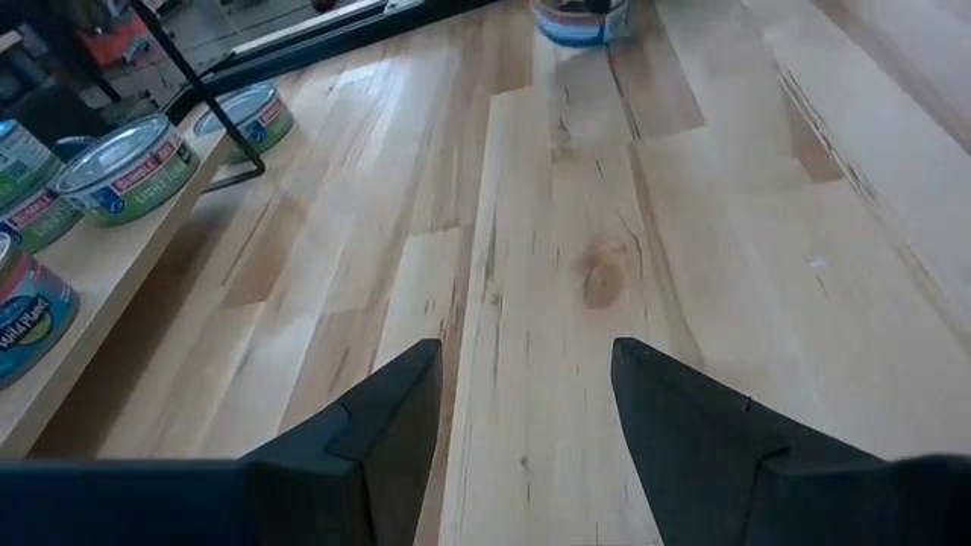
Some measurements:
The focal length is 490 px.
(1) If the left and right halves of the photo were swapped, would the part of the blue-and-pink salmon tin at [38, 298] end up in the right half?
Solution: Yes
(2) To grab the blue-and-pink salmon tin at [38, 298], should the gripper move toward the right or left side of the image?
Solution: Left
